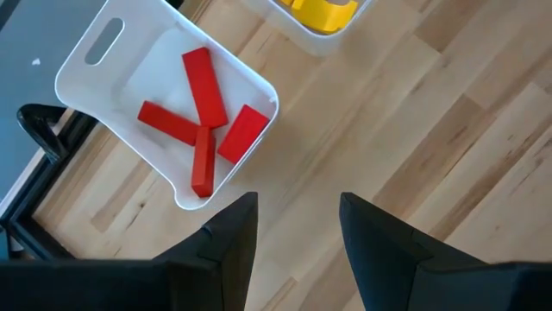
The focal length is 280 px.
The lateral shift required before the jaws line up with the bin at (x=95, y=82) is 21.2 cm to the left.
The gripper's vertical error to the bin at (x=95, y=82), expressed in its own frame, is 3.0 cm up.
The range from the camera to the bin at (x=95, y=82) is 30.4 cm.
